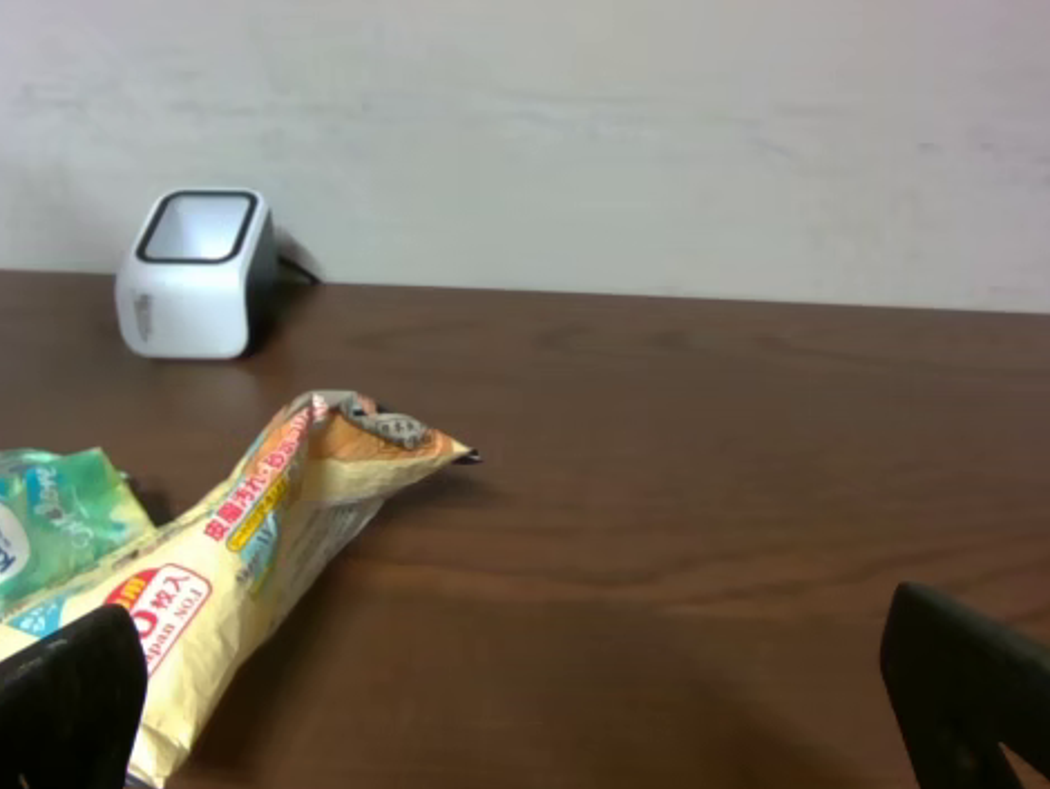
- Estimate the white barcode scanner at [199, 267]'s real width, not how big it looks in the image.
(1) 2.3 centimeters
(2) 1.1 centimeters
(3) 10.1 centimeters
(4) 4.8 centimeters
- (3)
